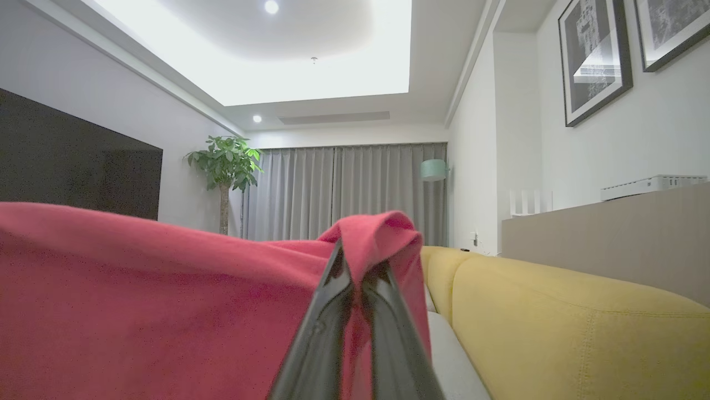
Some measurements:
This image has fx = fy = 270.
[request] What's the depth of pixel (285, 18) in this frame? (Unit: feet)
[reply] Maybe 7.3 ft.
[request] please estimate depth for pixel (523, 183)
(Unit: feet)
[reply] Somewhere near 5.6 ft.
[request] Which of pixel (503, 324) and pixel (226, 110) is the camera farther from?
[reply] The more distant is pixel (226, 110).
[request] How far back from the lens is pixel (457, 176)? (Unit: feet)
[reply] Looks like 10.0 ft.
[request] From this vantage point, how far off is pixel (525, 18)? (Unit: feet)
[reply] It's about 5.5 ft away.
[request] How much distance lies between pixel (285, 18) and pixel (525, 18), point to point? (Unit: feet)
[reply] 5.9 ft or so.
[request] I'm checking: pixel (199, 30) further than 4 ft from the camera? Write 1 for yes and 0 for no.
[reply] 1
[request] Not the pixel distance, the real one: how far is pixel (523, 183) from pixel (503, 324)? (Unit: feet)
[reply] 4.2 ft
